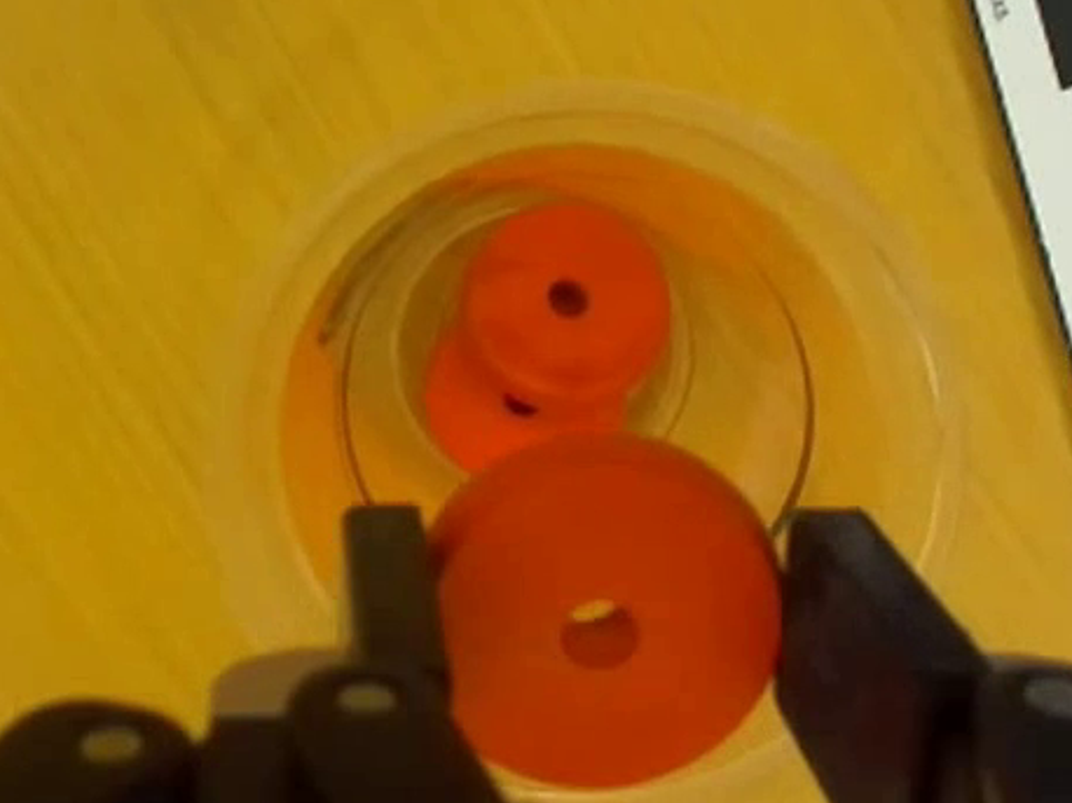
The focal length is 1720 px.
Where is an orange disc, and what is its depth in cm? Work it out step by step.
Location: (612, 593)
Edges: (587, 436), (635, 781)
Apparent size = √((635 - 587)² + (781 - 436)²) = 348 px
Real size ≈ 3.5 cm
Depth = focal length × real size / apparent size = 1720 × 3.5 / 348 = 17.3 cm
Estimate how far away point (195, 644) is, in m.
0.339
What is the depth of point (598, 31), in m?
0.314
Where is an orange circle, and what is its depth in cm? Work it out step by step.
Location: (560, 284)
Edges: (462, 304), (668, 304)
Apparent size = 668 - 462 = 206 px
Real size ≈ 3.6 cm
Depth = focal length × real size / apparent size = 1720 × 3.6 / 206 = 30.1 cm
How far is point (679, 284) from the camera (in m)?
0.318
